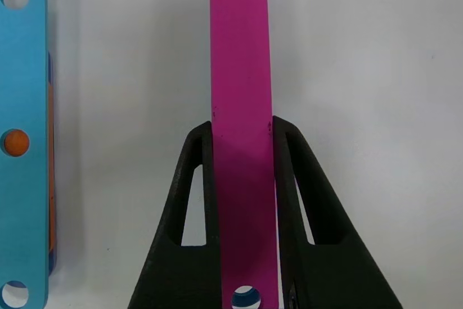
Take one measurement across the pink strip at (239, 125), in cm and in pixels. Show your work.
Actual span ≈ 2.0 cm
Edge pixels: (212, 126), (271, 124)
Span in the image = √((271 - 212)² + (126 - 124)²) = 59 px
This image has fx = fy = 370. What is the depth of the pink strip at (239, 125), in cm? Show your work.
Distance from the camera = focal length · actual span / span in the image = 370 · 2.0 / 59 = 12.5 cm
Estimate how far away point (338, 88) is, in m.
0.15
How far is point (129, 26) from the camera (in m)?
0.14
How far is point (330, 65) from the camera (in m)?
0.15
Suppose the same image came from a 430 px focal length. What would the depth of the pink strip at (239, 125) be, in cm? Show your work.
Distance from the camera = focal length · actual span / span in the image = 430 · 2.0 / 59 = 14.6 cm
